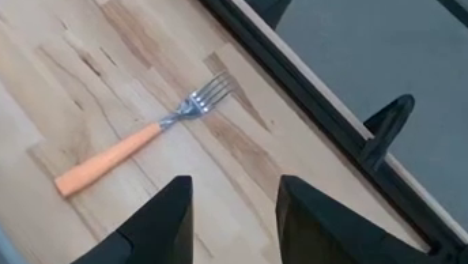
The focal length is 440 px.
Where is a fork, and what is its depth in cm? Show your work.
Location: (211, 93)
Edges: (59, 192), (231, 81)
Size in the image = sqrt((231 - 59)^2 + (192 - 81)^2) = 205 px
Physical size: about 20.7 cm
Distance from the camera = focal length * physical size / size in the image = 440 * 20.7 / 205 = 44.4 cm
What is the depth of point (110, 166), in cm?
41.2
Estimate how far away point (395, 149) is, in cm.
145.9
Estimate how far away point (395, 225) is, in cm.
44.1
